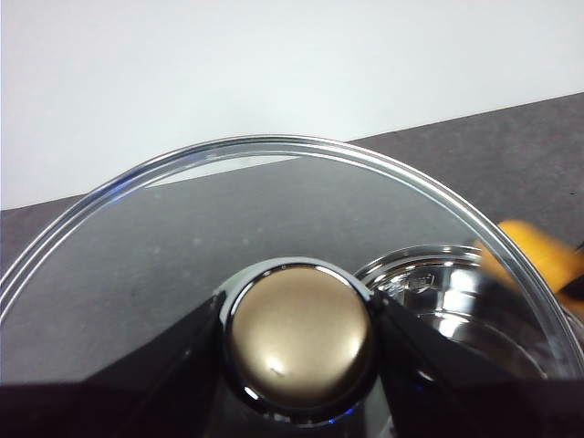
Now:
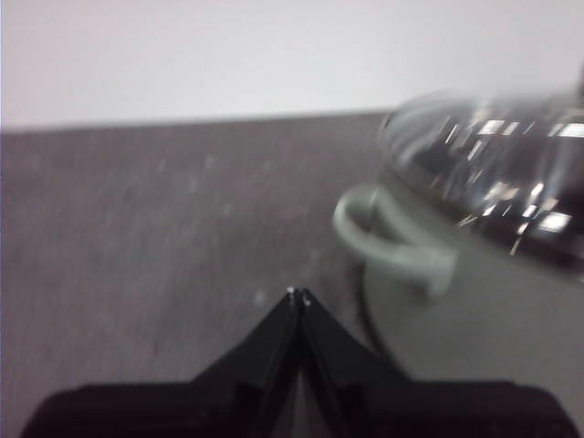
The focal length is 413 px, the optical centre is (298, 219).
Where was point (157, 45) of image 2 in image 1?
[137, 129]
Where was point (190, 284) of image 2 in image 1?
hidden
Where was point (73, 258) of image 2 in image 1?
hidden
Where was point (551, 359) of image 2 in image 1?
out of view
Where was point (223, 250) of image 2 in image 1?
hidden
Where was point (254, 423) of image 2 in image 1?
on the gripper
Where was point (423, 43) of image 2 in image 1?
[379, 89]
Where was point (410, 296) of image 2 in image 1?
out of view
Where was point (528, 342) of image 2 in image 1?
out of view
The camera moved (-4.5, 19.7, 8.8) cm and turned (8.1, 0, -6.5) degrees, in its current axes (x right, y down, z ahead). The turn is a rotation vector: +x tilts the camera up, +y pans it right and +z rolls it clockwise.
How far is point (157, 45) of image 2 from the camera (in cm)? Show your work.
Match in image 1: (137, 129)
Lens distortion: small
With the camera's turn undone = (137, 129) rotated by (-8.1, 0, 6.5) degrees = (148, 172)
Shift in y = 172 - 45 = 127 px
Pixels from centre = 172 - 219 = -47 px
Depth = (focal length * move down - pixels from centre * move ahead) / shift = (413 * 19.7 - (-47) * 8.8) / 127 = (8136.1 - (-413.6)) / 127 = 8549.7 / 127 = 67.3 cm
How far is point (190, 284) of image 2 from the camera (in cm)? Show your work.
Match in image 1: hidden, so can't triangulate
Depth by eye ~ 35.8 cm
